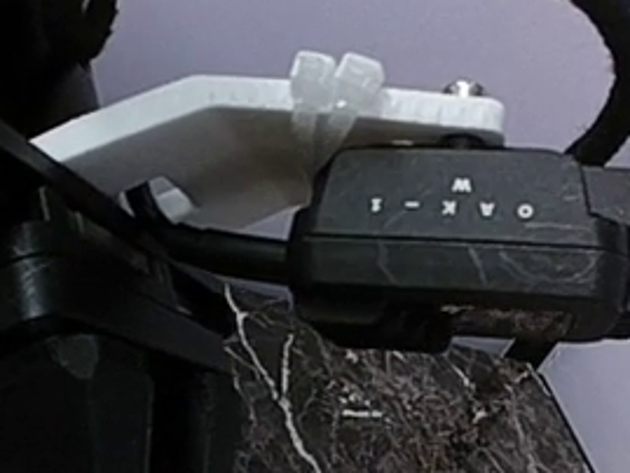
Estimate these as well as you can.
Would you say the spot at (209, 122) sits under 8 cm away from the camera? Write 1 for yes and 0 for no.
0
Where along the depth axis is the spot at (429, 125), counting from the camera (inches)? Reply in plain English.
From the lens, the spot at (429, 125) is about 4.4 in away.
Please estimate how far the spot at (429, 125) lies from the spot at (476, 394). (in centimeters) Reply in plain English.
Measured in 3D, the distance from the spot at (429, 125) to the spot at (476, 394) is 64.7 cm.
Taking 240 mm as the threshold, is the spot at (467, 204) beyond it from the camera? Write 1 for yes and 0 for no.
0
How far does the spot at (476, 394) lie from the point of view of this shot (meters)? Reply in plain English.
Measured from the camera, the spot at (476, 394) is 0.724 m away.
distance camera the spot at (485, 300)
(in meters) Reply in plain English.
From the viewpoint of this photo, the spot at (485, 300) is 0.108 m away.
